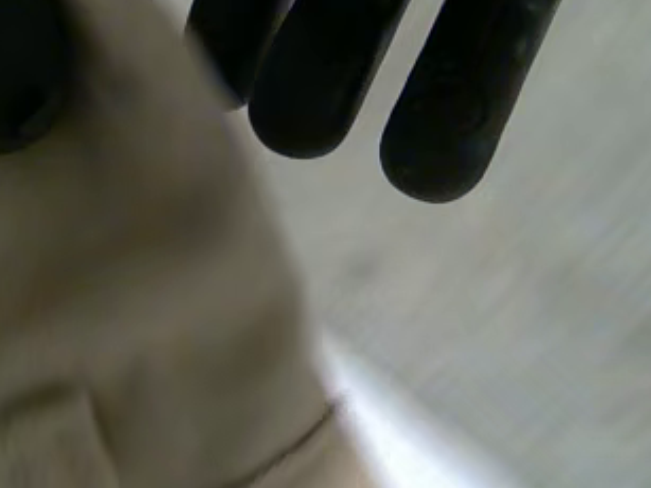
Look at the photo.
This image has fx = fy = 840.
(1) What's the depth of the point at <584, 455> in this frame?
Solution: 655 mm or so.
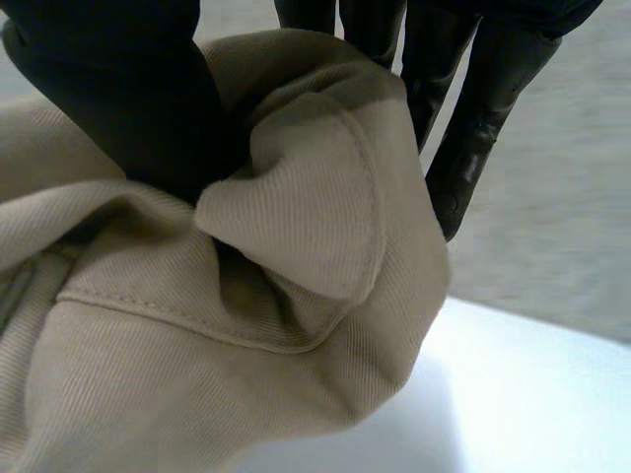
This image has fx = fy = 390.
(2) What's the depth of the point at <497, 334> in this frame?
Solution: 373 mm or so.
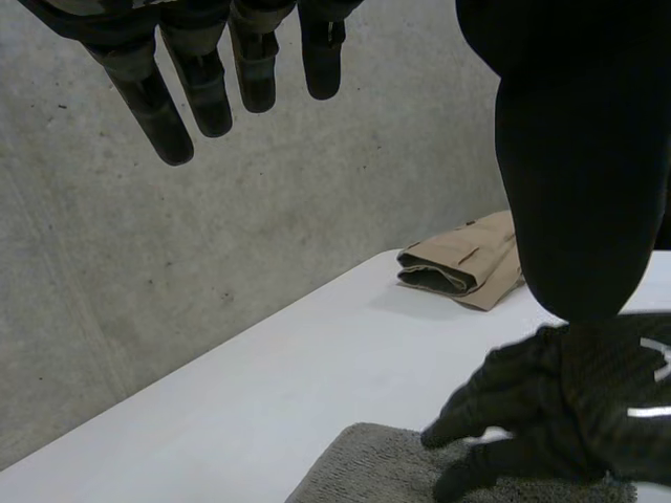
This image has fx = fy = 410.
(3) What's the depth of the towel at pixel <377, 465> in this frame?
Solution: 343 mm or so.
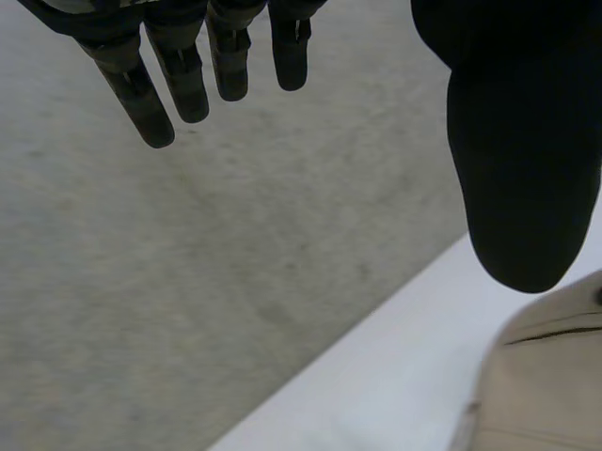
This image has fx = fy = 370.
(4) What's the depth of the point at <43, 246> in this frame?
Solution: 500 mm or so.
